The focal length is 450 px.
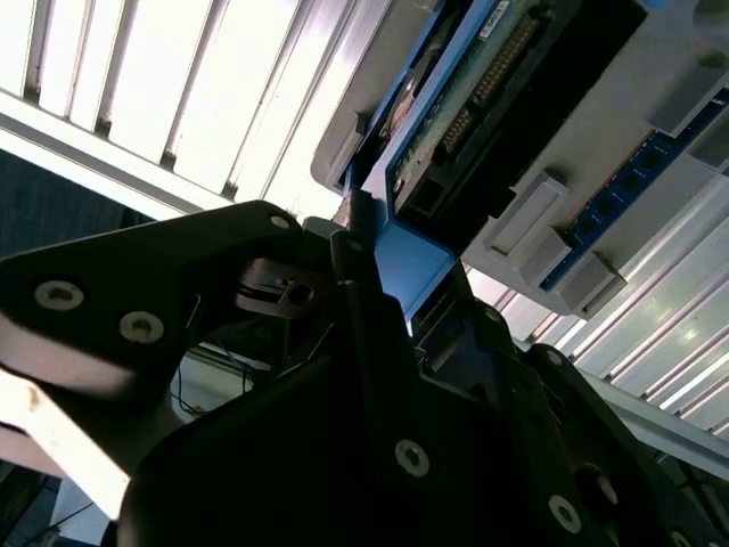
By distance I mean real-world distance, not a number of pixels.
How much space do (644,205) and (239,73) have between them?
24.6cm

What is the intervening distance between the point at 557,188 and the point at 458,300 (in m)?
0.16

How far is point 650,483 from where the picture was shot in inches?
3.37

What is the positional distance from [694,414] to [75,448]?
0.45 meters

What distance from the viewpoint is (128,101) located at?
9.95 inches

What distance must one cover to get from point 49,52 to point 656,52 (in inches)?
12.49

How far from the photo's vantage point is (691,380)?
352 mm

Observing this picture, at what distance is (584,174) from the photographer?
0.844 feet

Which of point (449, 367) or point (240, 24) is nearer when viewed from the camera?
point (449, 367)

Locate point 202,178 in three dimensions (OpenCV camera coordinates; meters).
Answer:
(-0.099, -0.057, 0.276)

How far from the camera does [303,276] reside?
0.10 metres

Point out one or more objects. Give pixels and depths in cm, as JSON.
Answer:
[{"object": "blue rail", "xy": [408, 264], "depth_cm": 12.3}]

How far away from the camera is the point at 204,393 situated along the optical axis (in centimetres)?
132.6

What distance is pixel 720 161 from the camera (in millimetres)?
238

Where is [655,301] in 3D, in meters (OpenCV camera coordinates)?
(0.206, 0.022, 0.314)

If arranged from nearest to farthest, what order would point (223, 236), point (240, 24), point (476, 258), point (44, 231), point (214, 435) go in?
point (214, 435) < point (223, 236) < point (240, 24) < point (476, 258) < point (44, 231)

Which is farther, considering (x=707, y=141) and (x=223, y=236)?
(x=707, y=141)

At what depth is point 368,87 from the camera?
0.24m
